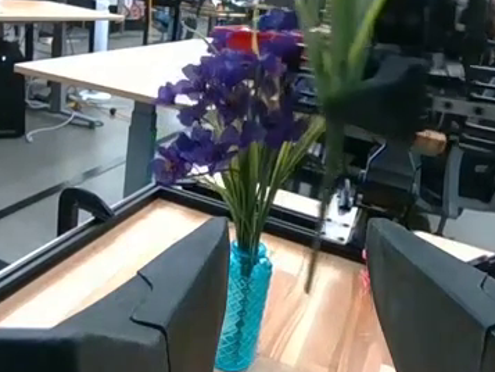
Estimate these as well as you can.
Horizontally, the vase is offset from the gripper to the left.
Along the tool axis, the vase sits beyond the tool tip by twenty-six centimetres.
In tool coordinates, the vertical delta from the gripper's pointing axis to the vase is eighteen centimetres down.
